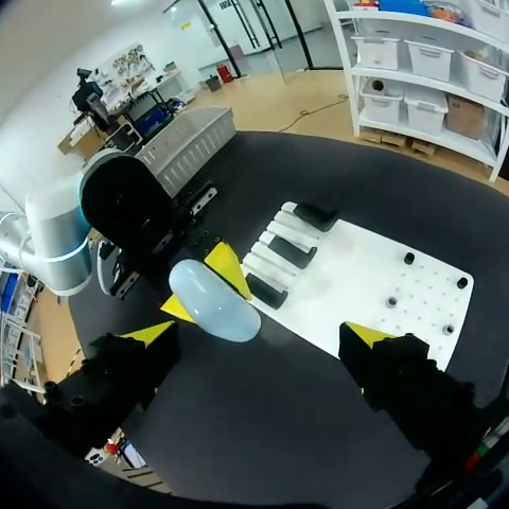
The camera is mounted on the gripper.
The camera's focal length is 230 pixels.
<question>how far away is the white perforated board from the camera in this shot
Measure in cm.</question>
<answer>~25.0 cm.</answer>
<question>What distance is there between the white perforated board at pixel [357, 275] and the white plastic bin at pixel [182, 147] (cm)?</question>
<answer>~42.7 cm.</answer>
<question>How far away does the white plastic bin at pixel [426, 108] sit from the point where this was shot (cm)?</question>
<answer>~94.1 cm.</answer>
